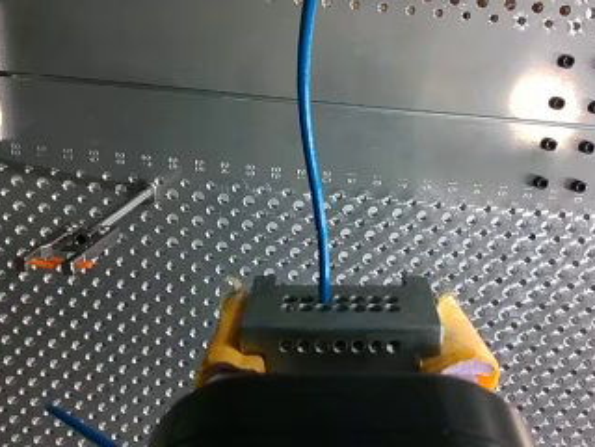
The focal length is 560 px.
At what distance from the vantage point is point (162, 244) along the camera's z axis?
0.463 m

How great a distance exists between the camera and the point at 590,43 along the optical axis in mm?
401

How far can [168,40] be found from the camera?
0.418 meters

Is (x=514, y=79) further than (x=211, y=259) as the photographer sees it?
No

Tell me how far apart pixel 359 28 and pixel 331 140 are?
0.082m

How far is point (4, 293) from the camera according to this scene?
0.486 meters

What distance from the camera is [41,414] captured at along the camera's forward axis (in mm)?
515

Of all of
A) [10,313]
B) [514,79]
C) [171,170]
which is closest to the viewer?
[514,79]

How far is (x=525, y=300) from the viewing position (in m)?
0.460

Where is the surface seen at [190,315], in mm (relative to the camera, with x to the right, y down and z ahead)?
(-91, 78, 480)

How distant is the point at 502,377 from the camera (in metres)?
0.482

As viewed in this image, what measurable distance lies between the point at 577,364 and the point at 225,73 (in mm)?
381

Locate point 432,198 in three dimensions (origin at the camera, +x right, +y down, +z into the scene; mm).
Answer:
(107, -20, 440)

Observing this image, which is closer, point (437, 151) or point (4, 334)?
point (437, 151)

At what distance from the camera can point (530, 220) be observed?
0.441 m

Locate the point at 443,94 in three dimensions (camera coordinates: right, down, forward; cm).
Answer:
(10.9, -9.7, 41.7)

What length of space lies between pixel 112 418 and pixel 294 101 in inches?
12.86

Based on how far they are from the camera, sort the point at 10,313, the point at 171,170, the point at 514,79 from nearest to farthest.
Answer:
the point at 514,79 < the point at 171,170 < the point at 10,313

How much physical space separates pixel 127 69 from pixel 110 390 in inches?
10.82

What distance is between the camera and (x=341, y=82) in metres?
0.419

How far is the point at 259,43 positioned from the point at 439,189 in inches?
6.90

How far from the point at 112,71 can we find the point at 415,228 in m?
0.259
